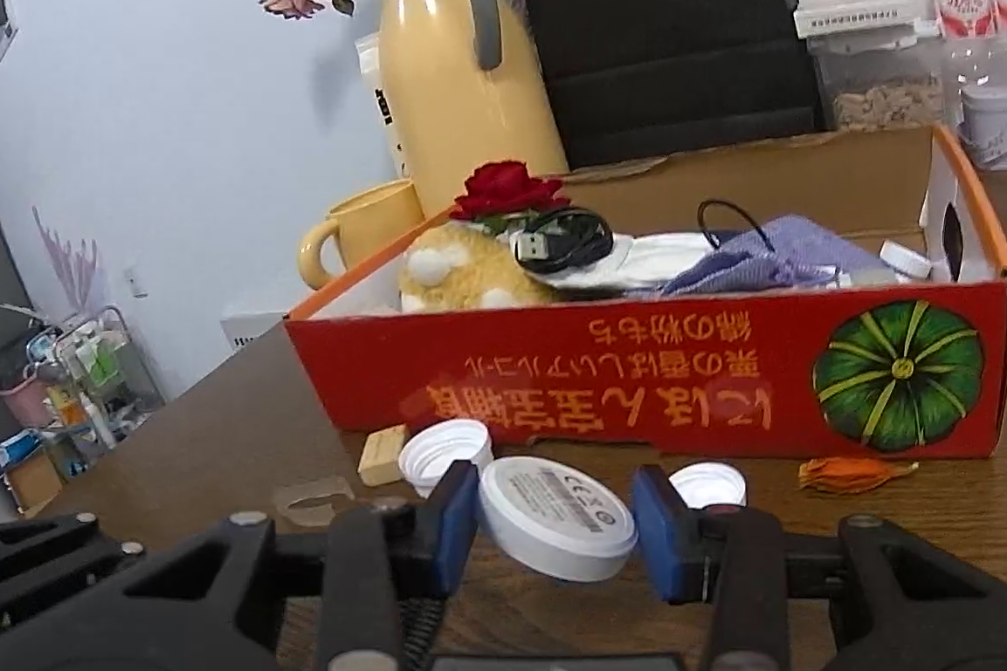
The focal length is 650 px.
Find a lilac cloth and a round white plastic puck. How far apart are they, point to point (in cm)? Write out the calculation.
Lilac cloth: pixel (727, 275), depth ≈ 25.4 cm
Round white plastic puck: pixel (456, 441), depth ≈ 27.6 cm
Gap in the image plane ≈ 13.2 cm
Depth gap = 27.6 - 25.4 = 2.2 cm
Total distance = √(gap in the image plane² + depth gap²) = √(13.2² + 2.2²) = 13.4 cm
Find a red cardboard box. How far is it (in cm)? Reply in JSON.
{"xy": [796, 373], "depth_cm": 20.7}
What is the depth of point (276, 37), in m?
0.879
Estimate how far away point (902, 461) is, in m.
0.206
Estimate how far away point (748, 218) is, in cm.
40.3
